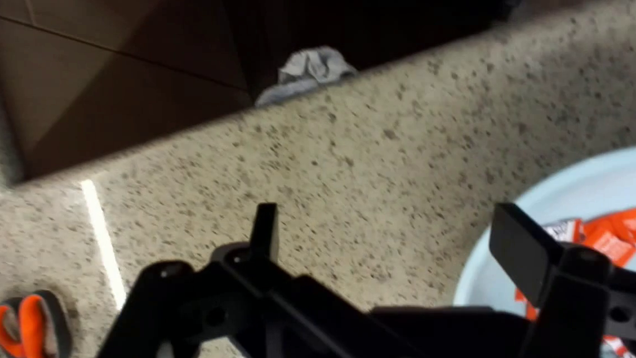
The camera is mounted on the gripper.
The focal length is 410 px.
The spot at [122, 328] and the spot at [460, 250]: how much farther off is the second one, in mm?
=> 190
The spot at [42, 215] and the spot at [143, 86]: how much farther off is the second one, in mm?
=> 290
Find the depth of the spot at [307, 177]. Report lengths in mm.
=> 297
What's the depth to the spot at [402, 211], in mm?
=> 284
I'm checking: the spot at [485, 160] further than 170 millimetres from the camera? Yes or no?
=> Yes
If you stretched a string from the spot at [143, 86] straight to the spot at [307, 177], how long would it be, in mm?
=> 462
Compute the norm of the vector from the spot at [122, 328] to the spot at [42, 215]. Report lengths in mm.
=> 332
